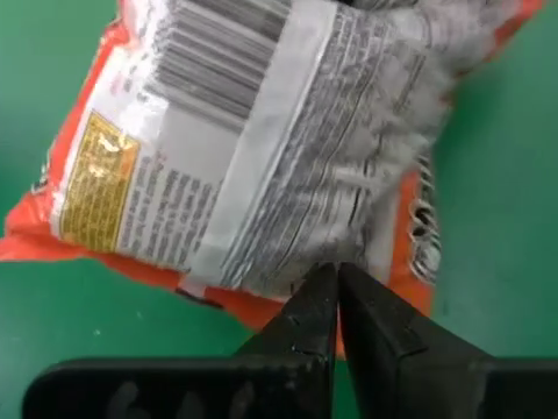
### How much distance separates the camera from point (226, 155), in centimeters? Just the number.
9.3

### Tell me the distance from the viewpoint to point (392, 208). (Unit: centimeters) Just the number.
10.5

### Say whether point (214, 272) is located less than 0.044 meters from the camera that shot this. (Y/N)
N.

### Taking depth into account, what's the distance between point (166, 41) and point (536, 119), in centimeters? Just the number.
11.9

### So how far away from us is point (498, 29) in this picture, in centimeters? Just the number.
10.6

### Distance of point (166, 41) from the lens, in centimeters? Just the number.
8.8

